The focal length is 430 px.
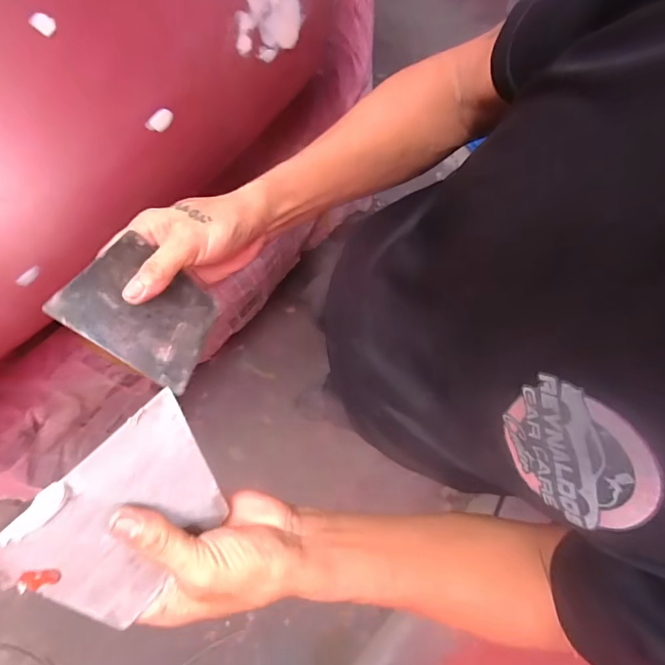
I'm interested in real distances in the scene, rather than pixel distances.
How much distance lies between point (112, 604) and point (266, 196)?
30.3 centimetres

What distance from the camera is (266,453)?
1335 millimetres

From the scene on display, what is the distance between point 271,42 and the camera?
561 mm

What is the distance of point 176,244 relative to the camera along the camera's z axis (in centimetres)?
30.4

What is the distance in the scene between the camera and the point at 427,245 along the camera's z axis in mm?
339

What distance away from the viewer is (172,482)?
28.4 cm

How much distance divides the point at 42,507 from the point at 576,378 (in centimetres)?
29.9

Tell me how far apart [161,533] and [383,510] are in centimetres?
111.0

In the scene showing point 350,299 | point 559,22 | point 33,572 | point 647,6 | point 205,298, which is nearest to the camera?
point 647,6

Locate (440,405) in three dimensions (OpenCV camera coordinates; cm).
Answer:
(7.5, 5.2, 33.1)

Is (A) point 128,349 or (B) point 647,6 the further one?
(A) point 128,349

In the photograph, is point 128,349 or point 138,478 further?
point 128,349

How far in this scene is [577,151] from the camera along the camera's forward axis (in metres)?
0.229

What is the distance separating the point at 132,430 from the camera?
0.871 feet

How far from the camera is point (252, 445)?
133.2 cm

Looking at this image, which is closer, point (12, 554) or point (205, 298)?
point (12, 554)

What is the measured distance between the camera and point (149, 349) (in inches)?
12.78

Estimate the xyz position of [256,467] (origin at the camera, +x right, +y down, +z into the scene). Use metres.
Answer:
(-0.241, 0.402, 1.301)

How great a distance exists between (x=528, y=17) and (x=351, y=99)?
2.115 ft

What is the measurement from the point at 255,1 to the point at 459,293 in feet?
1.705

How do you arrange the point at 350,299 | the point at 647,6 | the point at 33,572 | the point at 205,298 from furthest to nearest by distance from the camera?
1. the point at 350,299
2. the point at 205,298
3. the point at 33,572
4. the point at 647,6

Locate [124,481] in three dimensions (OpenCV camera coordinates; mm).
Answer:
(-135, 95, 266)

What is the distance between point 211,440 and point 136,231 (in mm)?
1080
